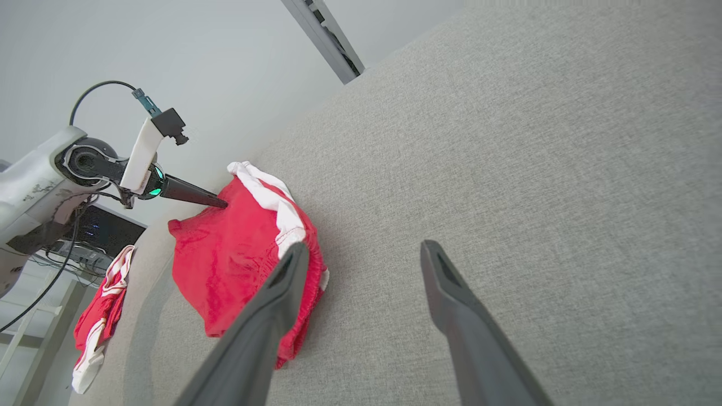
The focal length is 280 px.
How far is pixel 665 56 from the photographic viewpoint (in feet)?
0.571

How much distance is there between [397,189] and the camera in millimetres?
236

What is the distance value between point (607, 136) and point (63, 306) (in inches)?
101.18

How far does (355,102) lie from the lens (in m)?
0.361

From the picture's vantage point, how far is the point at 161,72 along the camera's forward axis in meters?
0.638

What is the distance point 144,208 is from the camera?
98.1 cm

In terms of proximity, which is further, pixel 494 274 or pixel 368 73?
pixel 368 73

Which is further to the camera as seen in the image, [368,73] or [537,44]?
[368,73]

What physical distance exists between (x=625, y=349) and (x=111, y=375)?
0.562 meters

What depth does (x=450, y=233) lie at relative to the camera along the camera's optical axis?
191 millimetres

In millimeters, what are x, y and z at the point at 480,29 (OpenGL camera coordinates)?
(133, 192, -305)

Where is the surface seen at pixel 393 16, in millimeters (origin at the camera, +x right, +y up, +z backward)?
(72, 397, -590)

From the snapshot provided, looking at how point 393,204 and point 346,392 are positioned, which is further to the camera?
point 393,204

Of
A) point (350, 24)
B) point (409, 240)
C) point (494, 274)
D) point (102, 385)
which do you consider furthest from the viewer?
point (350, 24)

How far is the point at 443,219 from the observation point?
19.9cm

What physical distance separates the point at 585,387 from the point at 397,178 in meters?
0.175

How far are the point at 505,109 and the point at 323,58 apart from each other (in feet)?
1.767

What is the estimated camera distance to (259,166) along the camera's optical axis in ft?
1.402

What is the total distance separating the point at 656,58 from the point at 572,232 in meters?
0.142

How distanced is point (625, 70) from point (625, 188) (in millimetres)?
97

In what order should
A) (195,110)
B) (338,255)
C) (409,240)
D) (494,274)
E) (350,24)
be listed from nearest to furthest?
(494,274) < (409,240) < (338,255) < (350,24) < (195,110)

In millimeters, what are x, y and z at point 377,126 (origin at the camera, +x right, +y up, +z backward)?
(19, 82, -302)

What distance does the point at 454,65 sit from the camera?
289 mm
